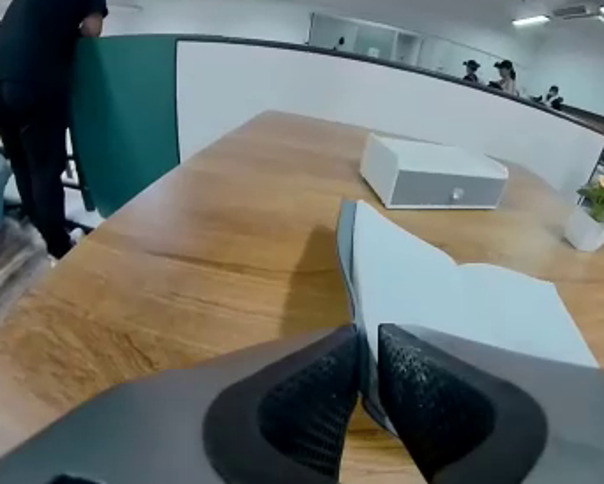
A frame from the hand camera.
distant one of the surface at x=498, y=94, the surface at x=179, y=129: the surface at x=179, y=129
the surface at x=465, y=285 camera range: 245 mm
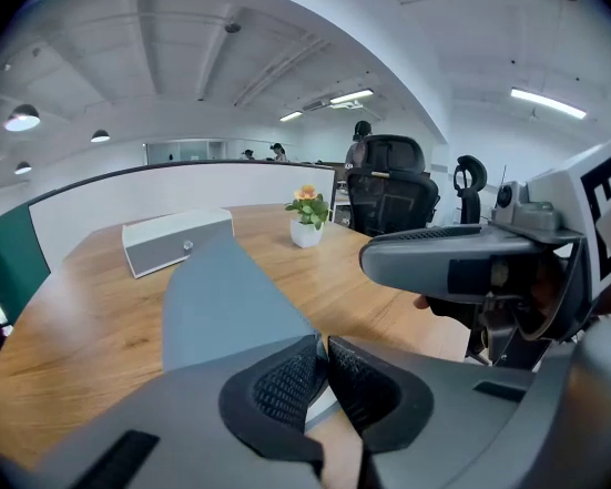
distant one of the surface at x=441, y=273, the surface at x=446, y=166: the surface at x=446, y=166
the surface at x=389, y=279 camera range: 92 mm
